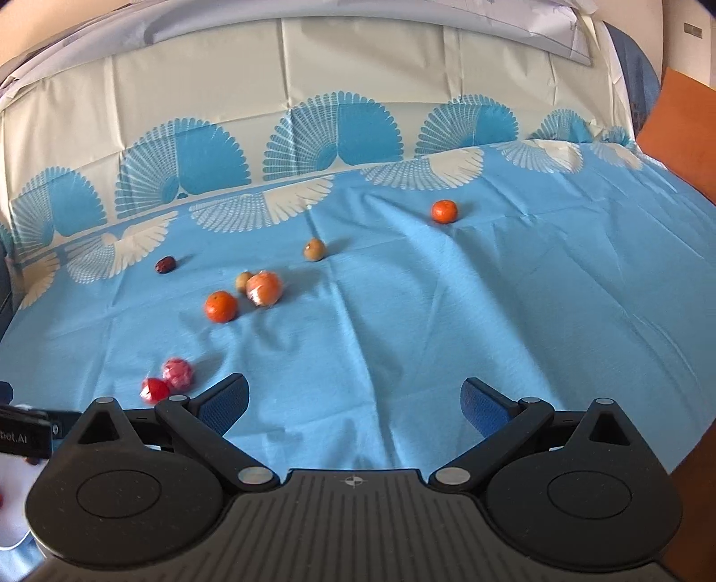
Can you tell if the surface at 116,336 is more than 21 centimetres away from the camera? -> yes
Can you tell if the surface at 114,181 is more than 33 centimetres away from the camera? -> yes
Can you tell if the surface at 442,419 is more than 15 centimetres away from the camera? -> yes
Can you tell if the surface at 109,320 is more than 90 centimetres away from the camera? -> no
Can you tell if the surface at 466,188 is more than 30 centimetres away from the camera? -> yes
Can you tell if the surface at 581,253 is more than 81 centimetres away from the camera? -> no
